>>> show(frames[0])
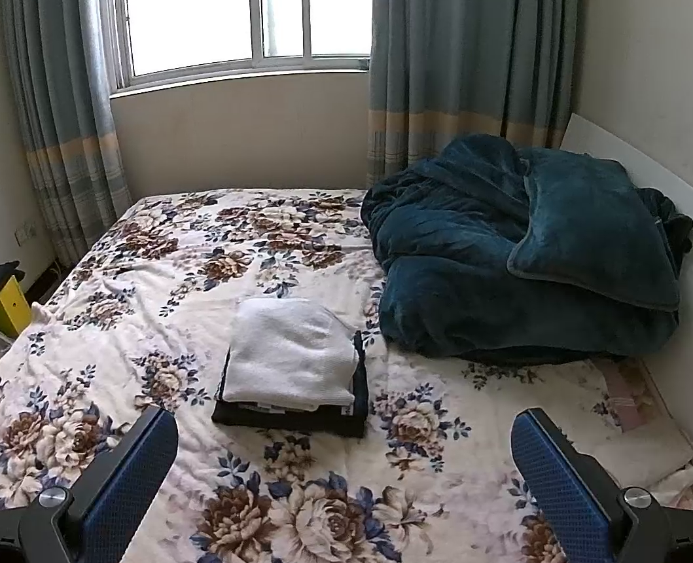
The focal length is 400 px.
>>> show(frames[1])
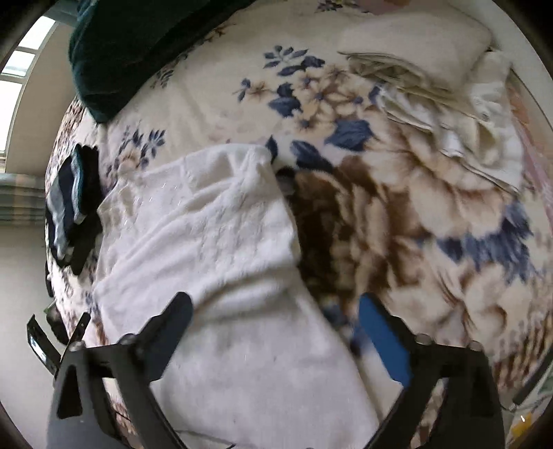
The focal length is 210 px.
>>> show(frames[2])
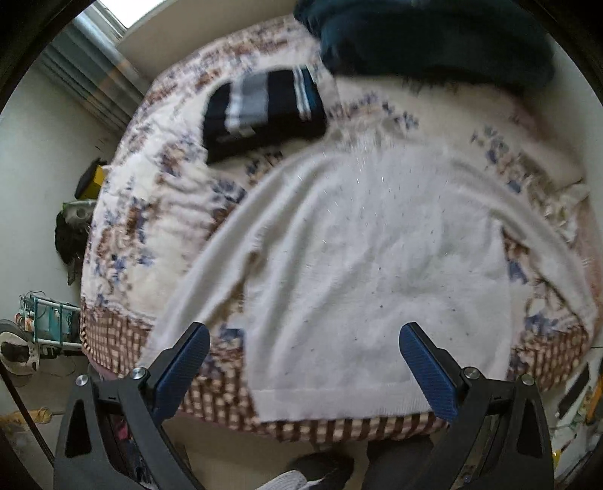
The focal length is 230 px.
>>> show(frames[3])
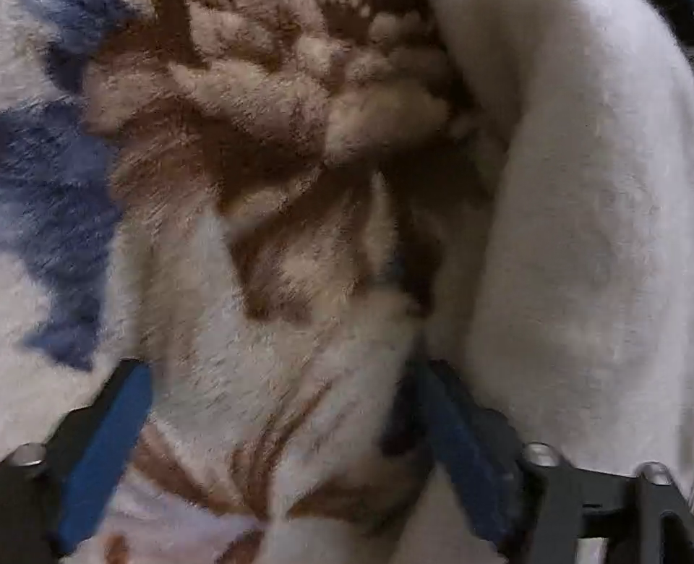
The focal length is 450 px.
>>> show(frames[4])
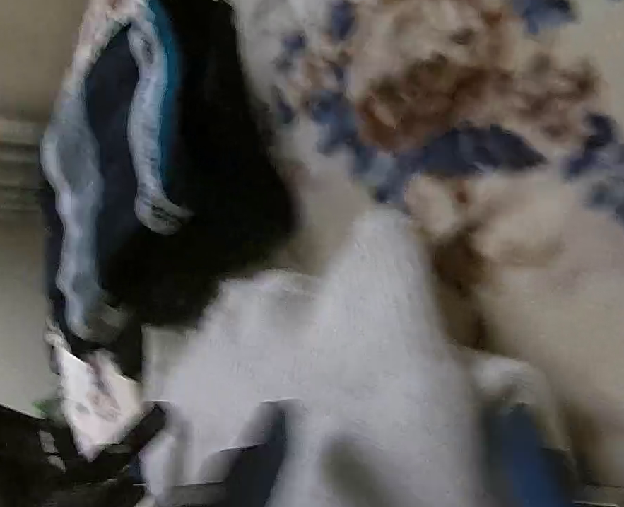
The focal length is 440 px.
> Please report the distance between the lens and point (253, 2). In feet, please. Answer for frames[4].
0.7
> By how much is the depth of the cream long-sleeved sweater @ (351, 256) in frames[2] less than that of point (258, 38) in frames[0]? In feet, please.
4.0
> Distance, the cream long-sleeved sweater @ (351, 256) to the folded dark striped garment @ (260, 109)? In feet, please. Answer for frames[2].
1.2
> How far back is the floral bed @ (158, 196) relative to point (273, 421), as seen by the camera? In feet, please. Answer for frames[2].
0.8
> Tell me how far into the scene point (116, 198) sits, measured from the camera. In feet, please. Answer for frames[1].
1.1
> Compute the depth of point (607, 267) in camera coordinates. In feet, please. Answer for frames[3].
0.3
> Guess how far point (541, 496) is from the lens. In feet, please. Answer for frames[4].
0.2
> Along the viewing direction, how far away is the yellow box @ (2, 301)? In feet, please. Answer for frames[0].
4.3
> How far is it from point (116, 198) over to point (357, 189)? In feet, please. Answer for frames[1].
1.3
